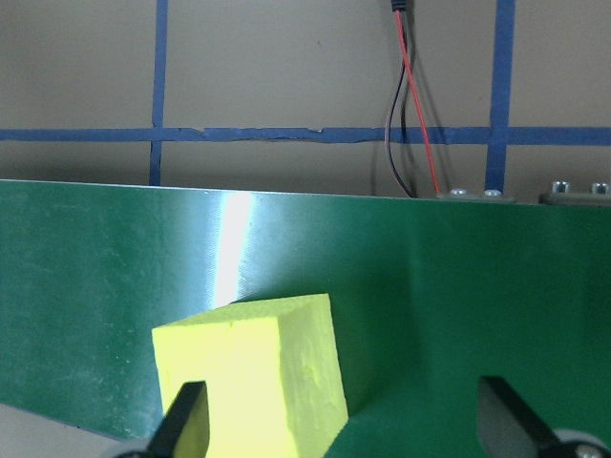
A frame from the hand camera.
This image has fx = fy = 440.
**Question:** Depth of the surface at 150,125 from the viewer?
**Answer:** The camera is separated from the surface at 150,125 by 34.2 cm.

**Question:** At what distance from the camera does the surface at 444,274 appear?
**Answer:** Measured from the camera, the surface at 444,274 is 19.7 cm away.

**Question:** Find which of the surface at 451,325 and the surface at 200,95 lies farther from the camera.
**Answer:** As for the surface at 451,325 and the surface at 200,95, the farther away is the surface at 200,95.

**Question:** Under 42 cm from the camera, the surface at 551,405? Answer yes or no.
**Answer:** yes

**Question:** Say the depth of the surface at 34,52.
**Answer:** From where the picture was taken, the surface at 34,52 is about 38.7 cm away.

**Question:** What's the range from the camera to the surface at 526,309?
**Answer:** In this image, the depth of the surface at 526,309 is roughly 18.5 cm.

